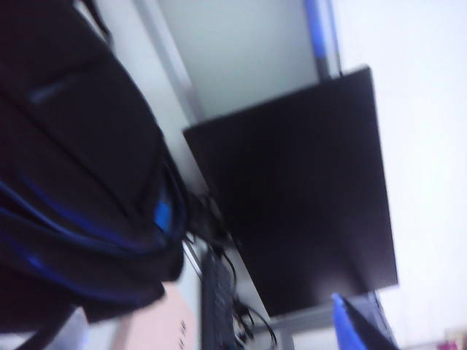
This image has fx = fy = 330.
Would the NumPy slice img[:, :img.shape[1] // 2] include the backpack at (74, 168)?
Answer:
yes
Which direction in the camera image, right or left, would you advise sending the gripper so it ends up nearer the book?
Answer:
left
